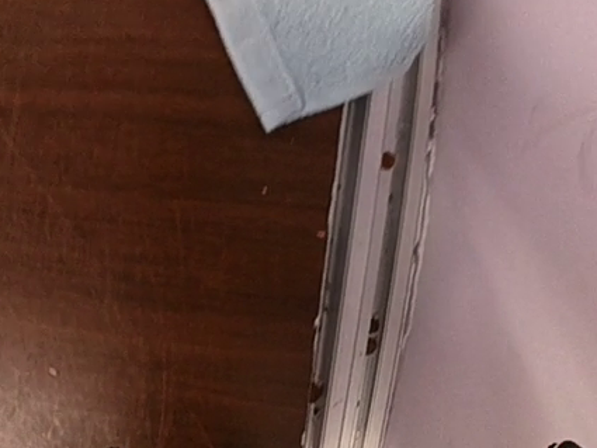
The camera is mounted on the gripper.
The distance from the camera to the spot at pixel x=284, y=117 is 16.5 cm.
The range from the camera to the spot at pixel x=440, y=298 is 22.3 cm.
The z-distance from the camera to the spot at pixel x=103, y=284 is 15.7 cm.
